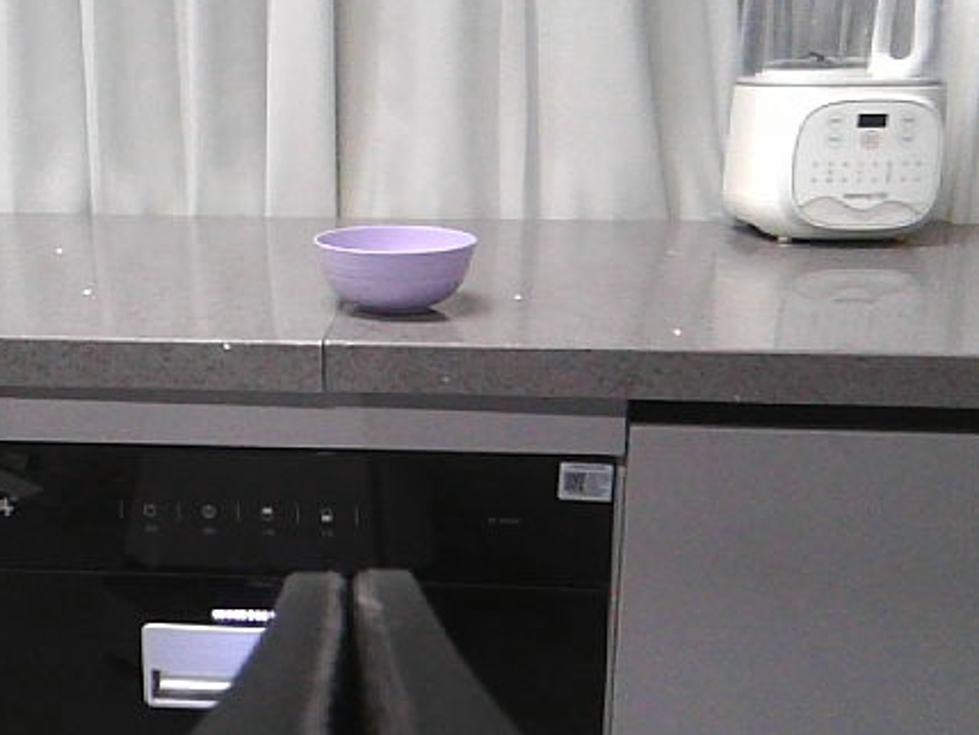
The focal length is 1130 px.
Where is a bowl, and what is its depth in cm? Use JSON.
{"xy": [391, 270], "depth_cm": 87.3}
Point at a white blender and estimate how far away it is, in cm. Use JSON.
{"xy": [834, 156], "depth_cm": 117.2}
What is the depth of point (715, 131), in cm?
140.1
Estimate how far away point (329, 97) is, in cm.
141.0
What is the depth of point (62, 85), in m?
1.461
